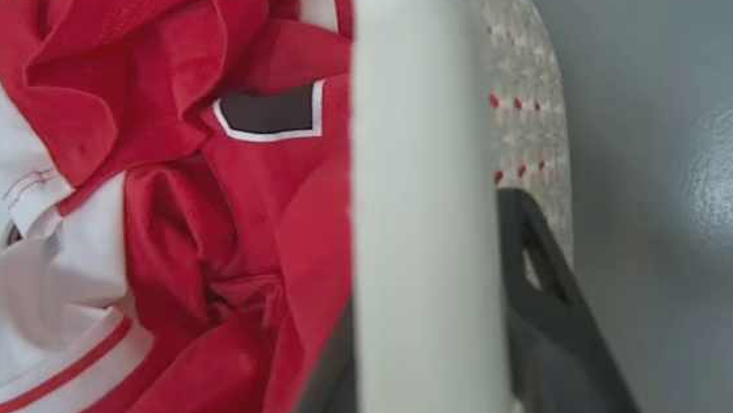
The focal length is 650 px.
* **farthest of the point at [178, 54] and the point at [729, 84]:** The point at [178, 54]
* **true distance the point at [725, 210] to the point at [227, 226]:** 14.9 cm
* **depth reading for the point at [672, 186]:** 18.5 cm
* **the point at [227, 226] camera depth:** 20.3 cm
